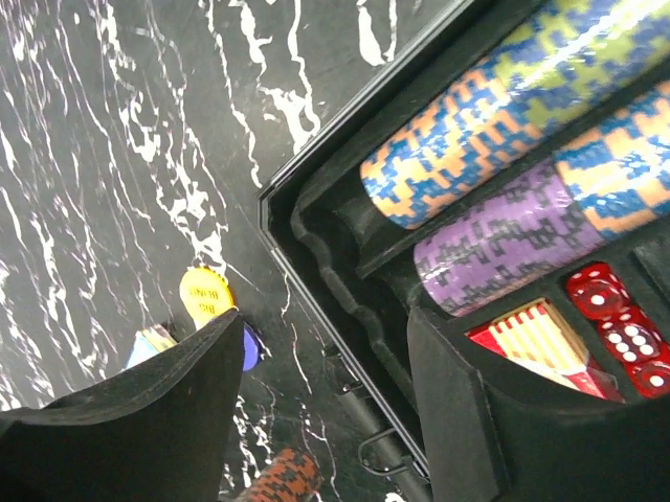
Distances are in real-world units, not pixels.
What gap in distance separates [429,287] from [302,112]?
0.124m

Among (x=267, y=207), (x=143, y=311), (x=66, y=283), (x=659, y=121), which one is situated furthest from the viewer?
(x=66, y=283)

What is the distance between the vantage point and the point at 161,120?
30.7 cm

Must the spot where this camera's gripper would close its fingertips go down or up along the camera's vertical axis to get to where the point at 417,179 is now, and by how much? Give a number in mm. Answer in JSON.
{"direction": "up", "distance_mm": 48}

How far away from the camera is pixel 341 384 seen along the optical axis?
27.2 centimetres

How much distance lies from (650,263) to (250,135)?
8.46 inches

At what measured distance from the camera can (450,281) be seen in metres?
0.189

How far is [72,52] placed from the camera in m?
0.329

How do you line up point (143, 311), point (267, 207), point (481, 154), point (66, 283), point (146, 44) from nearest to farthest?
point (481, 154)
point (267, 207)
point (146, 44)
point (143, 311)
point (66, 283)

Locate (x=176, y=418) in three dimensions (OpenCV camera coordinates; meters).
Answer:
(-0.029, 0.030, 0.081)

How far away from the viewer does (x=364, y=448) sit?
10.84 inches

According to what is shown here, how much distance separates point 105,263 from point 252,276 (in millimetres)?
166

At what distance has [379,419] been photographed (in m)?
0.271

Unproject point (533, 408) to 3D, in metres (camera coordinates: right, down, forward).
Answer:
(0.027, 0.022, 0.062)

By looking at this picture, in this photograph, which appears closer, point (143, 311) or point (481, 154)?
point (481, 154)

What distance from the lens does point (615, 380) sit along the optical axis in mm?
192

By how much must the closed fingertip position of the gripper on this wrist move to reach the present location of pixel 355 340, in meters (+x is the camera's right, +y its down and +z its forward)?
(0.019, 0.025, 0.077)

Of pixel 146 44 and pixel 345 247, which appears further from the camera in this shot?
pixel 146 44

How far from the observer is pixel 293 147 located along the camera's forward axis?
26.3 cm

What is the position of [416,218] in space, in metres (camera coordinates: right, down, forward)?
(0.035, -0.014, 0.195)

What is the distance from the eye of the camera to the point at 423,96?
18.3cm

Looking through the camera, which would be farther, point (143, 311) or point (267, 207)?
point (143, 311)

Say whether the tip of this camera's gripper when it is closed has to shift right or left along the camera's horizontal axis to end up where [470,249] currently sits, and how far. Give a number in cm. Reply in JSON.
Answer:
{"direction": "right", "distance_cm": 6.3}

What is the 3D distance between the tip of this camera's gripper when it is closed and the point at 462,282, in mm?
72

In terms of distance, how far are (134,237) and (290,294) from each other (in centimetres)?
14.9

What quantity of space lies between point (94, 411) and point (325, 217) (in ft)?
0.594

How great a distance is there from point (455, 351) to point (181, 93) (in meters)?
0.260
